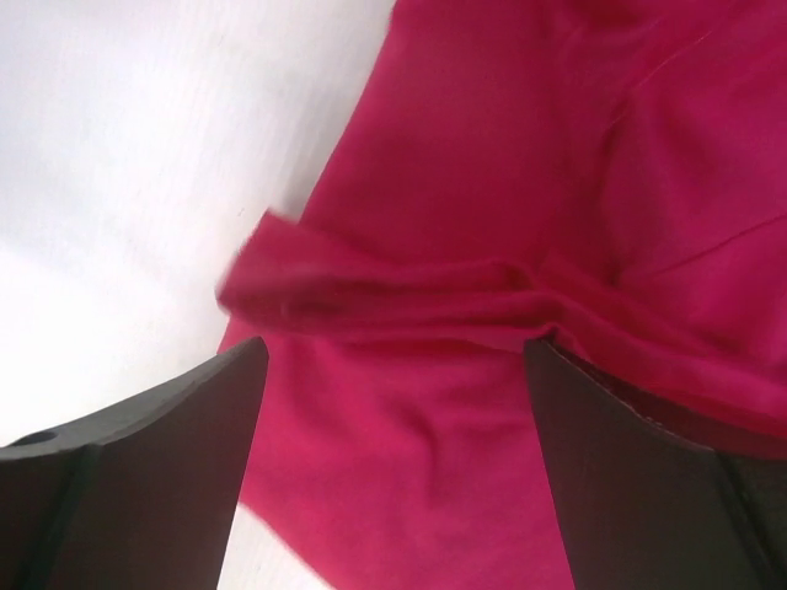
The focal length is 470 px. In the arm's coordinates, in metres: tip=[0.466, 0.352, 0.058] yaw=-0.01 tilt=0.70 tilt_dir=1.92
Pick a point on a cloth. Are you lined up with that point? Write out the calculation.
Cloth: pixel (558, 166)
Spot straight below the gripper: (409, 326)
Error right in the picture ≈ 0.046 m
Error up in the picture ≈ 0.053 m
Picture right, in the arm's axes = (cos(yaw), sin(yaw)) = (cos(-0.01), sin(-0.01)) = (1.000, -0.010)
Picture up, in the arm's axes = (-sin(yaw), cos(yaw)) = (0.010, 1.000)
Move = error right · picture right + error up · picture up = 0.046 · (1.000, -0.010) + 0.053 · (0.010, 1.000) = (0.047, 0.053) m
New position = tip + move = (0.466, 0.352) + (0.047, 0.053) = (0.513, 0.405) m
Length of the move = √(0.047² + 0.053²) = 0.071 m
Lined up (within 0.02 m)? 0.071 ≥ 0.02, so no
